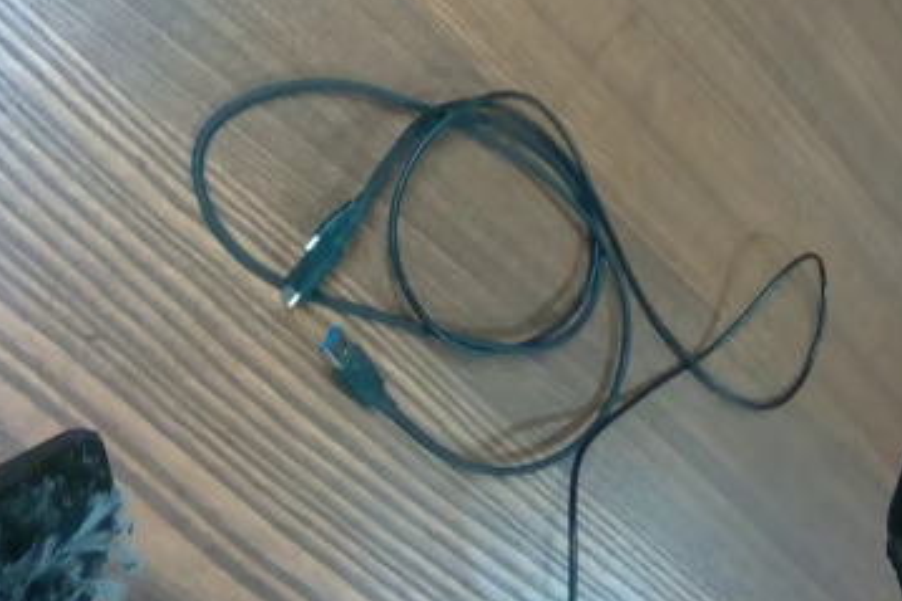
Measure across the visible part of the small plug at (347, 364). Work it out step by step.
Actual span ≈ 3.9 cm
Opposite edges: (325, 342), (389, 406)
Span in pixels = sqrt((389 - 325)^2 + (406 - 342)^2) = 91 px
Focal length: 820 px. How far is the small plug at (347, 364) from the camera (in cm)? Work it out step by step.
Distance from the camera = focal length * actual span / span in pixels = 820 * 3.9 / 91 = 35.1 cm
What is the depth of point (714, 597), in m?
0.43
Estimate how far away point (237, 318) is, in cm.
32.0
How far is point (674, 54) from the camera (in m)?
0.47
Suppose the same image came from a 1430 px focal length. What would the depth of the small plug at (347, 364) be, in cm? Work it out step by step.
Distance from the camera = focal length * actual span / span in pixels = 1430 * 3.9 / 91 = 61.3 cm
